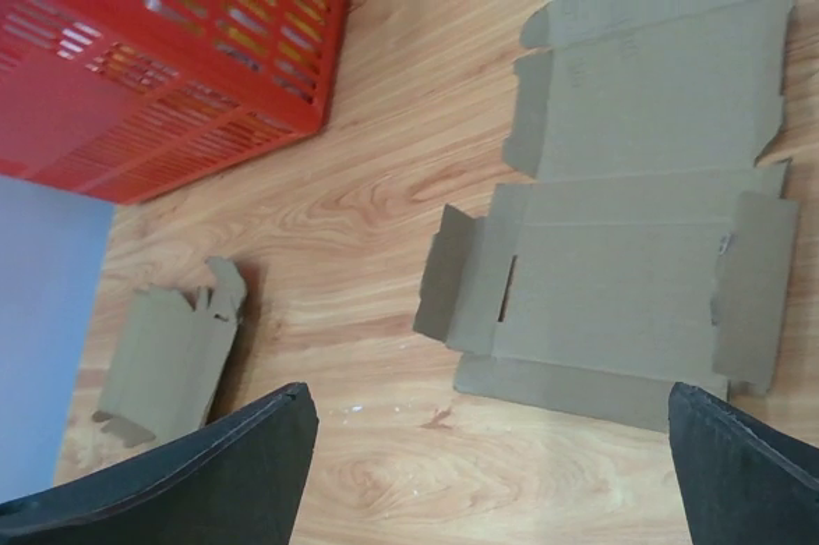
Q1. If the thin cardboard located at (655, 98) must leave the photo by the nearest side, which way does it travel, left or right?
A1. right

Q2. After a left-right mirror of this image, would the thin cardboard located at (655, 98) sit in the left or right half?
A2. left

